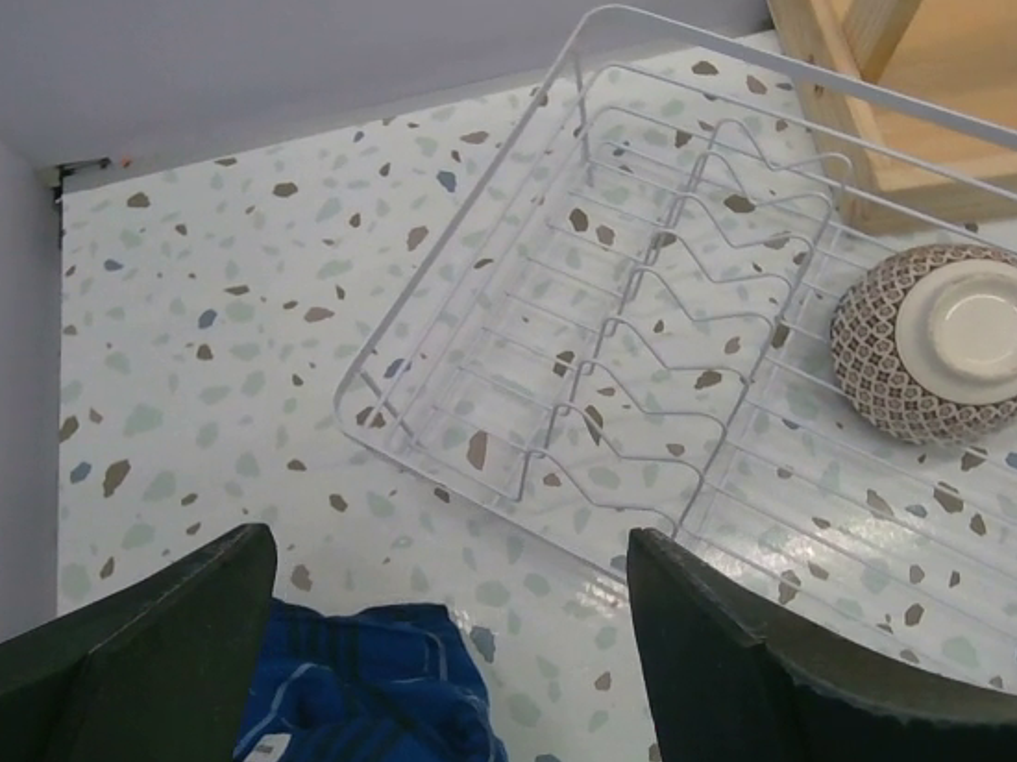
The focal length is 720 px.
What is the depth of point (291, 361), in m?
0.489
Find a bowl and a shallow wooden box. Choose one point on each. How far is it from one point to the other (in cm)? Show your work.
Bowl: pixel (947, 339), depth ~ 35.9 cm
Shallow wooden box: pixel (971, 43), depth ~ 53.0 cm
Difference across the image ~ 27.1 cm
Depth difference = 53.0 - 35.9 = 17.1 cm
Straight-line distance = sqrt(difference across the image**2 + depth difference**2) = sqrt(27.1**2 + 17.1**2) = 32.0 cm
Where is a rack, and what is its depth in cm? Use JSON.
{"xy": [601, 357], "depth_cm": 47.1}
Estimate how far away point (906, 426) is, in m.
0.395
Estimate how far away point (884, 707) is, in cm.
6.1
